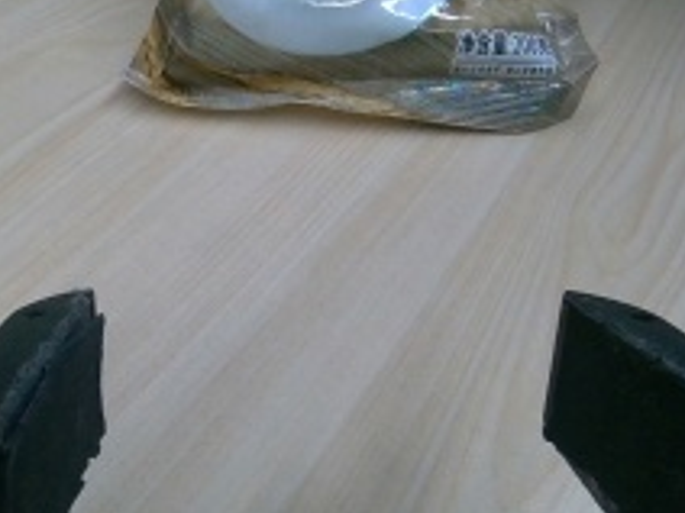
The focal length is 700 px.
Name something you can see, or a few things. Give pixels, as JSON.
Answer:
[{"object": "clear bag", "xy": [357, 4]}]

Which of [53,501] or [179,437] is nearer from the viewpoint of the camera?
[53,501]

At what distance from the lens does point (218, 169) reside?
206 millimetres

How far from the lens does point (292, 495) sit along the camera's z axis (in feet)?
0.482

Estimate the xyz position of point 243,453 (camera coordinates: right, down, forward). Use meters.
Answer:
(-0.022, 0.043, 0.151)

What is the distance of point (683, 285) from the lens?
0.206 metres

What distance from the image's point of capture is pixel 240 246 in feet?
0.619

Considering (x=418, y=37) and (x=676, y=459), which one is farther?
(x=418, y=37)

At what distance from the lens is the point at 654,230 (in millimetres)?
219

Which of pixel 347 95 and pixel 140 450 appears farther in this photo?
pixel 347 95

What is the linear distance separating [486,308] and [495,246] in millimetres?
23

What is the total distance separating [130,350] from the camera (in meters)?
0.162

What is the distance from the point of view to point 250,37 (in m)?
0.212

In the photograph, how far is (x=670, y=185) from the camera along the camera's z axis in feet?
0.768

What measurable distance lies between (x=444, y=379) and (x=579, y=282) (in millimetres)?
54

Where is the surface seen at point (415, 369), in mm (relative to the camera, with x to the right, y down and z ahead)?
(17, 28, 173)

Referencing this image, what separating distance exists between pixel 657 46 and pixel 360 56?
0.136 m

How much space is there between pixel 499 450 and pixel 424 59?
0.121 meters
